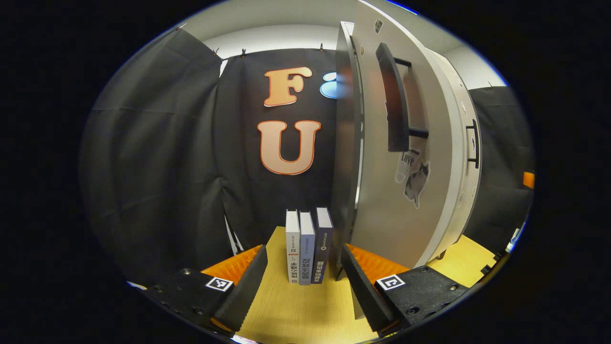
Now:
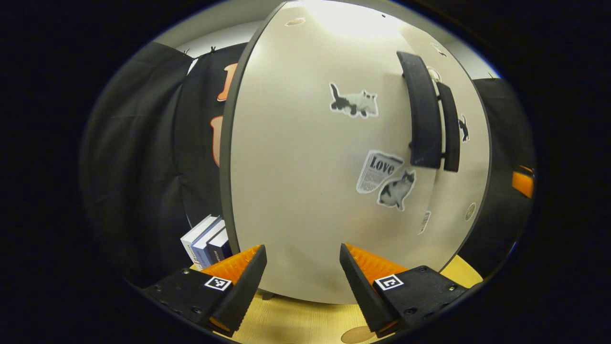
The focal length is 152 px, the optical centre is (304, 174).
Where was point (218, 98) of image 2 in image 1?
[265, 104]
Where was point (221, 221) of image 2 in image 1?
[303, 214]
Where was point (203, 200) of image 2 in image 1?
[241, 204]
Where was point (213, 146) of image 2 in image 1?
[261, 150]
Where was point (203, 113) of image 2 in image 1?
[244, 117]
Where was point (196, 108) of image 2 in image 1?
[237, 112]
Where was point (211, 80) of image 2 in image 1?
[250, 85]
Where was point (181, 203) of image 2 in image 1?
[220, 205]
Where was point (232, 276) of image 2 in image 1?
on the gripper
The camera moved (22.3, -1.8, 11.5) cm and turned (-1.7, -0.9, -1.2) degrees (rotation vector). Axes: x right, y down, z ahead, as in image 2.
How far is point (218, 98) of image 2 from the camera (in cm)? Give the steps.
In image 1: (265, 104)
Lens distortion: too large to triangulate
Depth by eye: about 57.2 cm
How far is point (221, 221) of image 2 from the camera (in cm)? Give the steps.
In image 1: (303, 214)
Lens distortion: too large to triangulate
Depth by eye: about 34.9 cm
